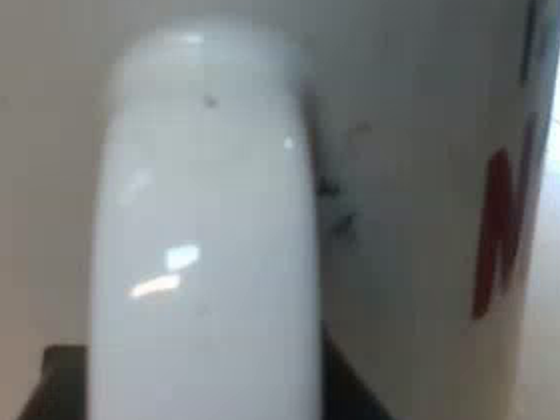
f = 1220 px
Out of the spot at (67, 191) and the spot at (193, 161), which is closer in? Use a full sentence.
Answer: Weighing the spot at (67, 191) against the spot at (193, 161) for camera distance, the nearer is the spot at (193, 161).
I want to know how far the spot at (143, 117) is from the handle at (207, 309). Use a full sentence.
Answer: Measured point to point, the spot at (143, 117) and the handle at (207, 309) are 20 mm apart.
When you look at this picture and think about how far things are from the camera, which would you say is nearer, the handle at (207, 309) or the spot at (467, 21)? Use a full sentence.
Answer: Between the handle at (207, 309) and the spot at (467, 21), the one that comes first in depth is the handle at (207, 309).
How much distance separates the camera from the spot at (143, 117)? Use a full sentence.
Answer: The estimated depth of the spot at (143, 117) from the camera is 100 mm.
